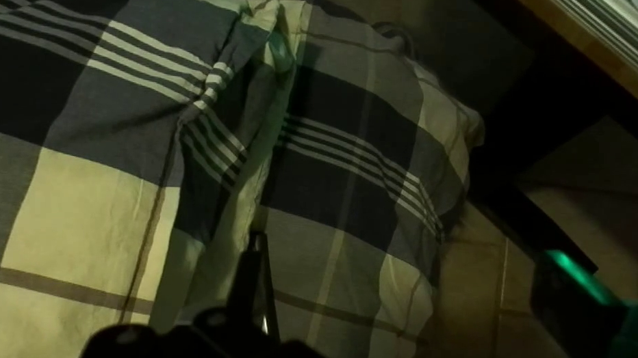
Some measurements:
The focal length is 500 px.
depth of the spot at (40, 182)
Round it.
29cm
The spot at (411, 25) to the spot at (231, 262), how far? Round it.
105cm
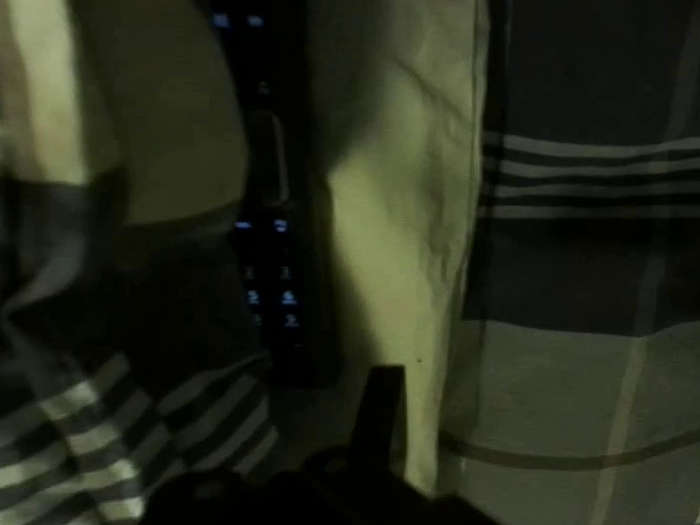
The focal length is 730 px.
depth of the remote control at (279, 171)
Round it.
26cm
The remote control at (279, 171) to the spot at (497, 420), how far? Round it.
18cm
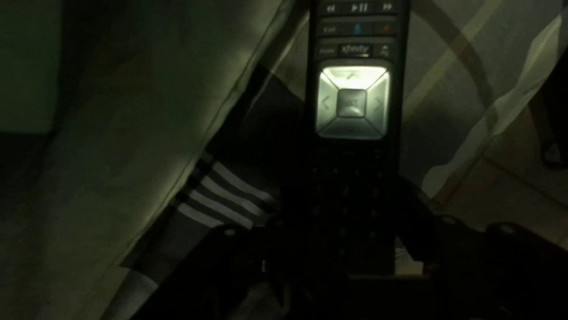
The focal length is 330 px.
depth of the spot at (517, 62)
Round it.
20cm
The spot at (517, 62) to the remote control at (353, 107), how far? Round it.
14cm
